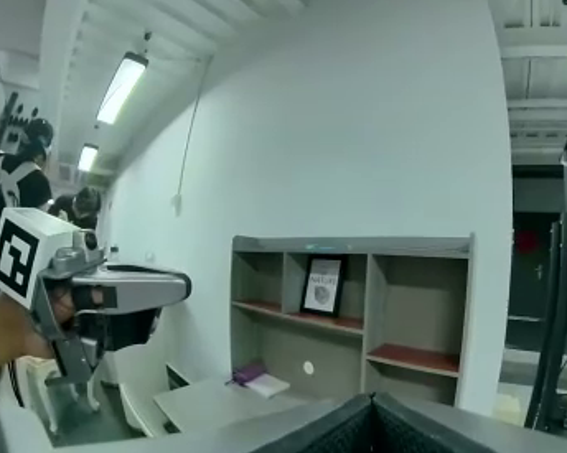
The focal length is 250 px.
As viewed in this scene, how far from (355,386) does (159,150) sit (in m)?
2.607

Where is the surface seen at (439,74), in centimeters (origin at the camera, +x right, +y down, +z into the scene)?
(46.1, -52.9, 67.1)

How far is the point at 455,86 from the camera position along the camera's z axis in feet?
2.050

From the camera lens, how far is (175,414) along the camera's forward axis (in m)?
0.712

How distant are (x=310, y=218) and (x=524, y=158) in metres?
2.972

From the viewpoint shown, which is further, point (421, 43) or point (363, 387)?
point (421, 43)

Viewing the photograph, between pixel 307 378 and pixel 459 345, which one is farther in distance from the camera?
pixel 307 378

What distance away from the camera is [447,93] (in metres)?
0.642

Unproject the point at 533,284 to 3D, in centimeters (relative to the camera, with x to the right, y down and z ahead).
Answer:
(303.6, 61.2, 200.1)

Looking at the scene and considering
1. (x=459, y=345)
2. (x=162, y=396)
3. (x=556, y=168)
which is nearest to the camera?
(x=459, y=345)

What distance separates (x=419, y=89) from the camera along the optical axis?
0.713m

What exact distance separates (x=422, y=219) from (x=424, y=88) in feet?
1.498

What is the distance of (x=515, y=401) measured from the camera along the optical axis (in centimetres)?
97.9

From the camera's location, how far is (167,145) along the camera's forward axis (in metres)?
2.317

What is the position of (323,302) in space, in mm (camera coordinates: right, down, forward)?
(125, 249, 795)

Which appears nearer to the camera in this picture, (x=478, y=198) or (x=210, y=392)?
(x=478, y=198)

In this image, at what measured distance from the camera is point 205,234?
4.974 ft

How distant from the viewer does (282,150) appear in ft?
3.712

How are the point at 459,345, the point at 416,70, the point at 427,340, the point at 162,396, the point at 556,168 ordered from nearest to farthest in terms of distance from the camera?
the point at 459,345, the point at 427,340, the point at 416,70, the point at 162,396, the point at 556,168

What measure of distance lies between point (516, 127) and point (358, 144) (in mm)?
2478

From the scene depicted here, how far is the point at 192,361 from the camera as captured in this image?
4.974 feet

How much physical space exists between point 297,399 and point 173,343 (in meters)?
1.252

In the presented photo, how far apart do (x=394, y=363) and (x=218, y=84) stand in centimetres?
201.5
